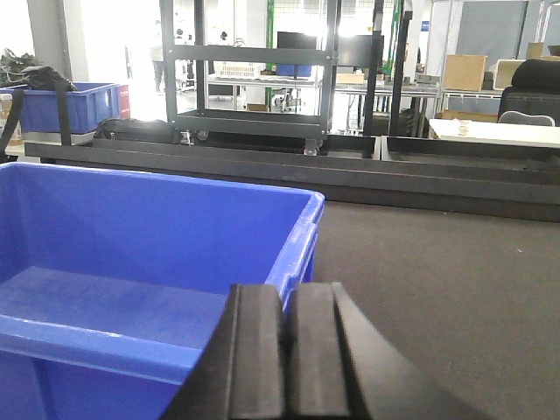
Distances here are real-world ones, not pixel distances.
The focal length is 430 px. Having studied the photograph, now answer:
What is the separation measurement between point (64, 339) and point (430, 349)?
1.385 ft

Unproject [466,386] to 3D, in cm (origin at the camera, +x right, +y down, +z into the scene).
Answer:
(20.3, 20.8, 47.3)

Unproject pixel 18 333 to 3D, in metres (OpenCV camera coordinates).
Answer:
(-0.163, 0.087, 0.271)

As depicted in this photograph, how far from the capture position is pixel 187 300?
0.59 m

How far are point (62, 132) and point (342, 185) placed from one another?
105.3 centimetres

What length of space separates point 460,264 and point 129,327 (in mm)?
543

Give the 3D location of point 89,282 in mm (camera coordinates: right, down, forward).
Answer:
(-276, 126, 631)

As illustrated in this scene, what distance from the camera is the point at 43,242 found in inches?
25.57

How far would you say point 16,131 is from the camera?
1.61 m

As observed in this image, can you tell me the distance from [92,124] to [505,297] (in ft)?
5.05

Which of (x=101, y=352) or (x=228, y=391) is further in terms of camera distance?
(x=101, y=352)

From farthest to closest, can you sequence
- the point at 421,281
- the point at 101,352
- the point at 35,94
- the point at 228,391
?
the point at 35,94
the point at 421,281
the point at 101,352
the point at 228,391

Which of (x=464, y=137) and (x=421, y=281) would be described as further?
(x=464, y=137)

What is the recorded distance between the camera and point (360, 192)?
3.317ft

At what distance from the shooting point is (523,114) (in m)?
2.80

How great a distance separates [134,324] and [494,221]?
77.2 centimetres

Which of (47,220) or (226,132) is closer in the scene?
(47,220)

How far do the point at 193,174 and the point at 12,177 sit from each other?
0.53 meters

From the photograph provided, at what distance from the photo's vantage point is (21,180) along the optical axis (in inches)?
24.50

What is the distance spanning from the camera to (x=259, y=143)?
179.0cm

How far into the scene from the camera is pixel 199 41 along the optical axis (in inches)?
75.69

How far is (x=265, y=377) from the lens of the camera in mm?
78

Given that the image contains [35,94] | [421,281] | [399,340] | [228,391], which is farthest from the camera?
[35,94]
